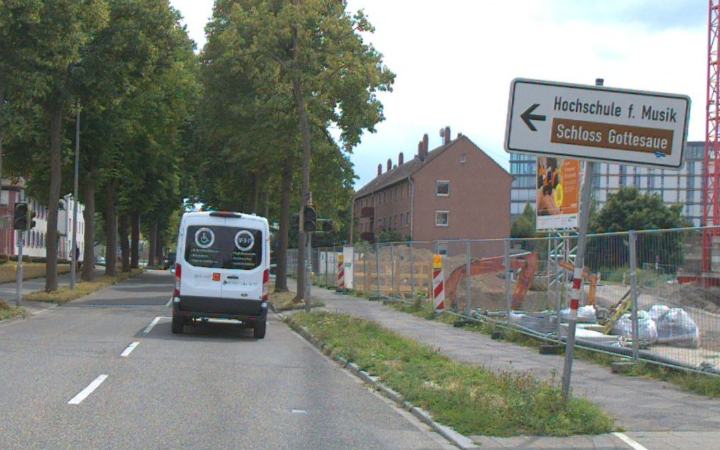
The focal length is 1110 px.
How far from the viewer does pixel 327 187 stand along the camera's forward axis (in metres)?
44.4

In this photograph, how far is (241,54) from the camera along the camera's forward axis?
4171 cm

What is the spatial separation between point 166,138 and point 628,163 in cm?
5349

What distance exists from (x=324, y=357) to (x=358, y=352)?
2101 mm

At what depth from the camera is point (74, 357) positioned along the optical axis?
1681cm

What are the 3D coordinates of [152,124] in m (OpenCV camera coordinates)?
(-12.00, -5.57, 63.36)

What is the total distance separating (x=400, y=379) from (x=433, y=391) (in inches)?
66.6

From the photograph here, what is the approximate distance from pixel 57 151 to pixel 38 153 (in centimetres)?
928

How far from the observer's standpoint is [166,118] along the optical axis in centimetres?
5972

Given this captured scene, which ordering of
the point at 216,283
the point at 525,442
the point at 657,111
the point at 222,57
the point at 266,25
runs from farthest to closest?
the point at 222,57, the point at 266,25, the point at 216,283, the point at 657,111, the point at 525,442

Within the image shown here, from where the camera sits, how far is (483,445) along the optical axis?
993 cm

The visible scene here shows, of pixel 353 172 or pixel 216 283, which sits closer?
pixel 216 283

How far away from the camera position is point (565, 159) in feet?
37.2

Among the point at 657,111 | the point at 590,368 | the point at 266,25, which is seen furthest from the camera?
the point at 266,25

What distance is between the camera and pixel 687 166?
11.2 meters

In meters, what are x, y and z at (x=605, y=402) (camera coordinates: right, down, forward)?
(2.79, 1.94, 12.90)

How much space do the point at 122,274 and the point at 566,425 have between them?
60095mm

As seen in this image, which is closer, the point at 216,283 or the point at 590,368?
the point at 590,368

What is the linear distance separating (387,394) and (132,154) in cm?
4990

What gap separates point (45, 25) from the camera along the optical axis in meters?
25.6

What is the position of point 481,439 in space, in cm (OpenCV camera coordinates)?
(110, 186, 1019)

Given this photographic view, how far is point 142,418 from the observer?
10485 millimetres

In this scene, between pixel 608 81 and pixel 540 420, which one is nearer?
pixel 540 420
